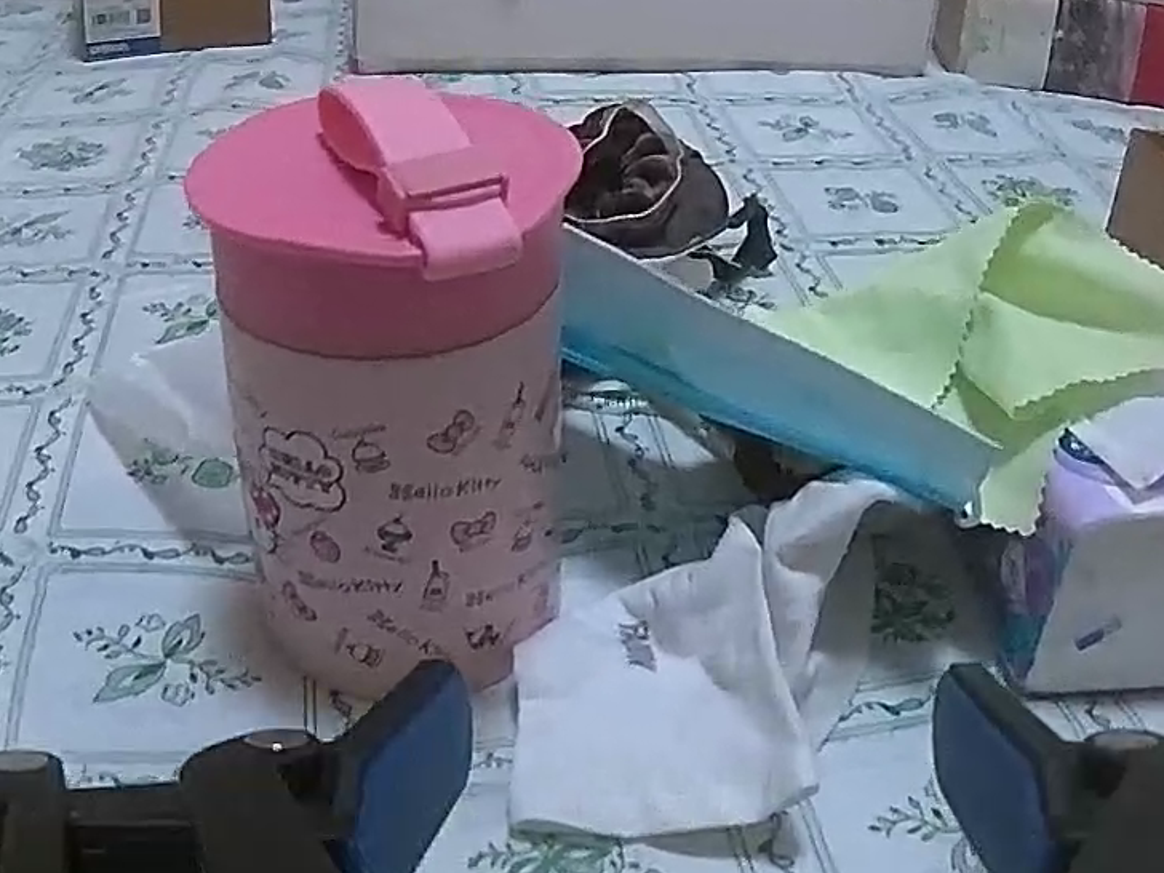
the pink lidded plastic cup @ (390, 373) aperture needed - 7.9 centimeters
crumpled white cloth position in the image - (688, 693)
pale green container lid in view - no
